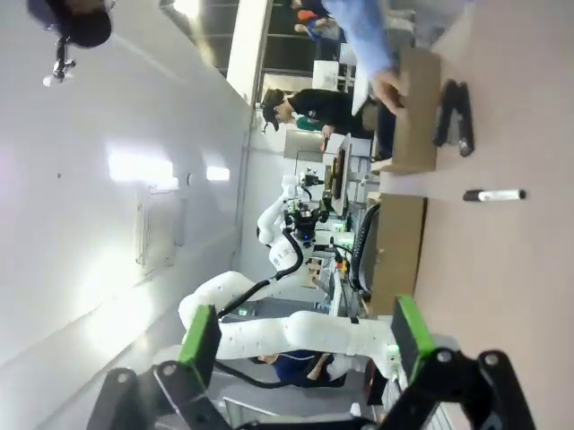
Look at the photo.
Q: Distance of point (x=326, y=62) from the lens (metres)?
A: Around 4.88 metres.
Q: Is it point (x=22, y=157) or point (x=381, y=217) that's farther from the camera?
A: Point (x=22, y=157).
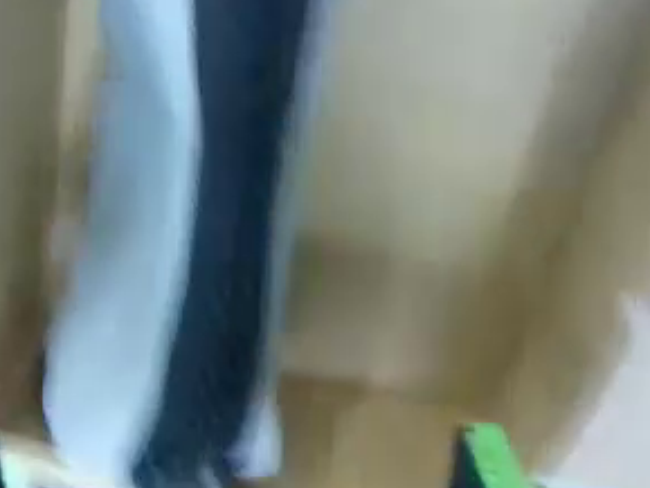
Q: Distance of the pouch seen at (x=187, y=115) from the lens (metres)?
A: Around 0.16 metres.
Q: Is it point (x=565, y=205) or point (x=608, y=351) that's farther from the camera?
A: Point (x=565, y=205).
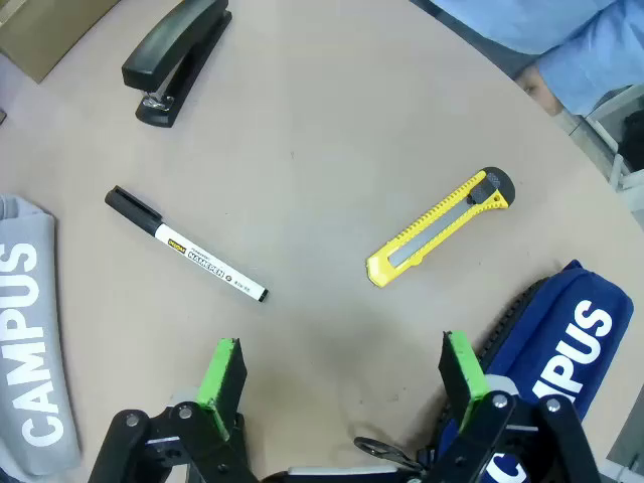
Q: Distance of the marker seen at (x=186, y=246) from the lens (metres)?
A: Around 0.23 metres.
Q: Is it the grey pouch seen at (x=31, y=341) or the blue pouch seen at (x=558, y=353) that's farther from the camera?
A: The blue pouch.
